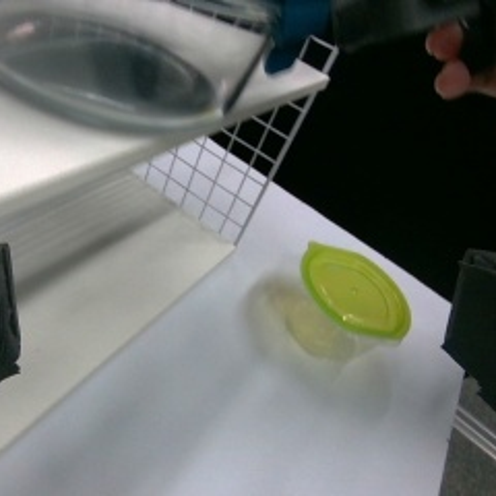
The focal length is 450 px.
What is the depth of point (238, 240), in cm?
46.5
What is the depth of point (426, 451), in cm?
36.5
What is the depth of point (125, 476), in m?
0.28
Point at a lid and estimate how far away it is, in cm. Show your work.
Position in the image: (358, 296)
Edges: (307, 254), (405, 332)
Apparent size = sqrt((405 - 307)**2 + (332 - 254)**2) = 125 px
Actual size ~ 10.3 cm
Distance from the camera = focal length * actual size / apparent size = 450 * 10.3 / 125 = 37.1 cm
